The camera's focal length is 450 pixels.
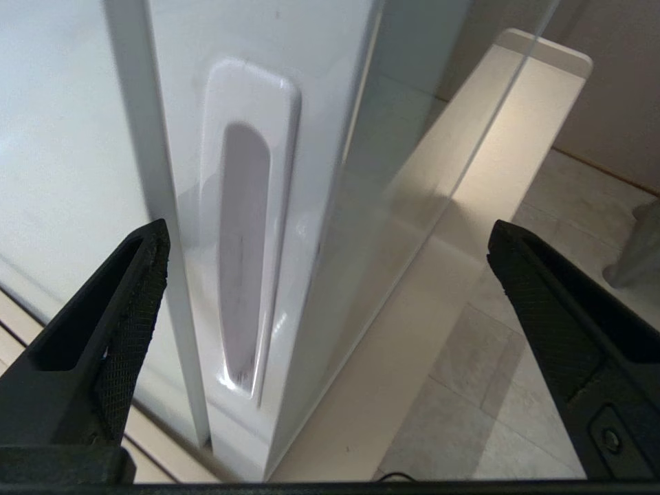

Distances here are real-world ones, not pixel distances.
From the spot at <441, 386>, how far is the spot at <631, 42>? 142 cm
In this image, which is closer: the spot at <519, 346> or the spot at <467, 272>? the spot at <467, 272>
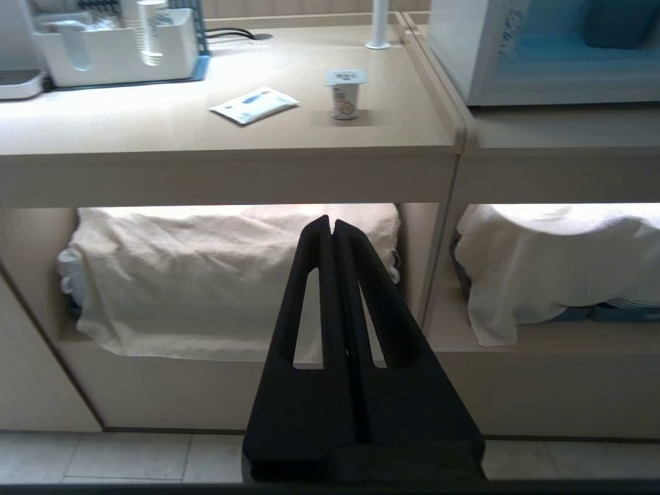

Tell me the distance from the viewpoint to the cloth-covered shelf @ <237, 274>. 95 cm
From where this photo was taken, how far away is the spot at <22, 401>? 108 cm
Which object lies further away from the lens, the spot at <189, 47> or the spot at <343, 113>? the spot at <189, 47>
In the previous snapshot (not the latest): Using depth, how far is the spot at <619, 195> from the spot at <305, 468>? 214 cm
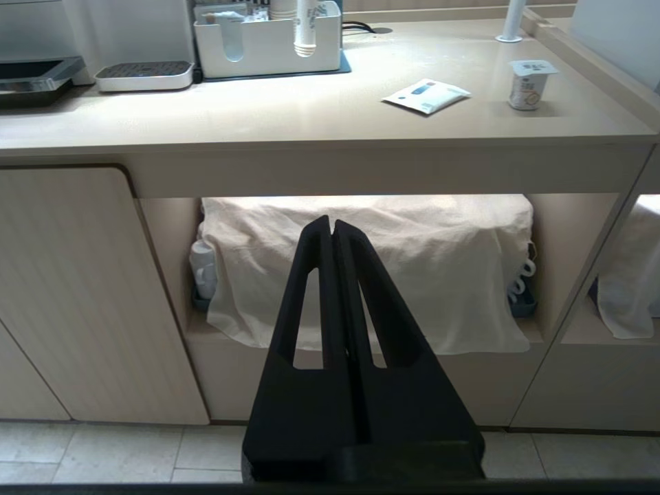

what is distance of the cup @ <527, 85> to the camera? 72 cm
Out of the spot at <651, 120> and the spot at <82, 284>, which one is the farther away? the spot at <82, 284>
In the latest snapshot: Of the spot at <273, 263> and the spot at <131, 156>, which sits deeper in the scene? the spot at <273, 263>
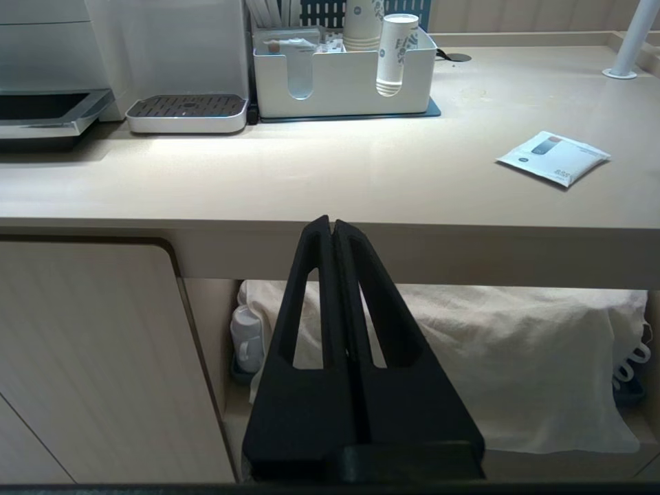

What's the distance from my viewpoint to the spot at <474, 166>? 62 cm
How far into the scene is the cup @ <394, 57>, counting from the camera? 69 cm
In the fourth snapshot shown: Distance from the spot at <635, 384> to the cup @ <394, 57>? 74 cm
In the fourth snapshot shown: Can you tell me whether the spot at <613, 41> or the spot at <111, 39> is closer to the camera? the spot at <111, 39>
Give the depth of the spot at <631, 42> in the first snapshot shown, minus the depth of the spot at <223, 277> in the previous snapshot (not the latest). 72 cm
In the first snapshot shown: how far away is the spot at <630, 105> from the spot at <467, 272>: 180 cm
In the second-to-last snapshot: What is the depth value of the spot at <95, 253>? 81 cm
